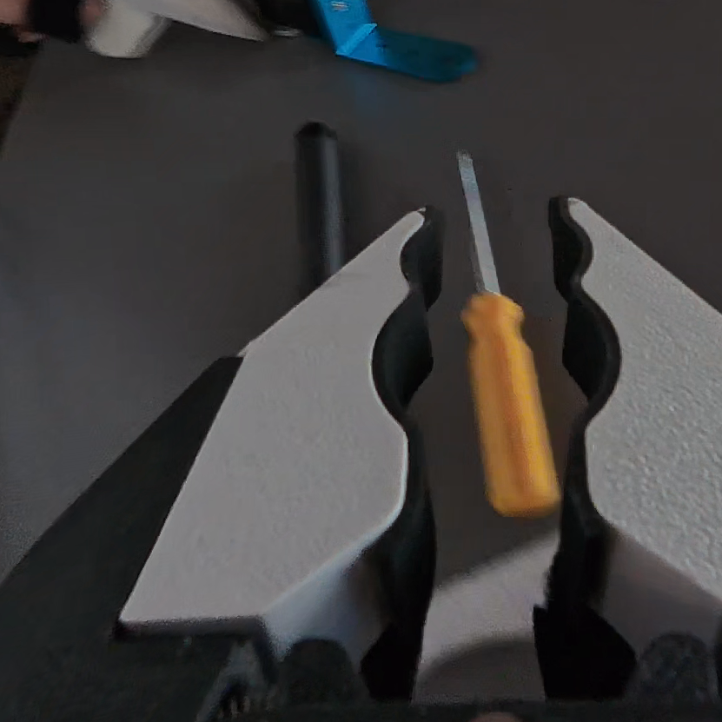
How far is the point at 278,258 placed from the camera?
0.889 ft

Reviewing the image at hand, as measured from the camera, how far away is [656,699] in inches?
2.24

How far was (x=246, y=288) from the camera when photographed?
26.8cm

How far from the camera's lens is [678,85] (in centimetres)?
25.6

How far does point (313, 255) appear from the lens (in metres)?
0.26

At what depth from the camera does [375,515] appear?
0.08 meters

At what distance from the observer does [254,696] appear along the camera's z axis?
0.07 metres

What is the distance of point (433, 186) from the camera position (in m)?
0.27

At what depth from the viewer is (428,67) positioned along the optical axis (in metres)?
0.30
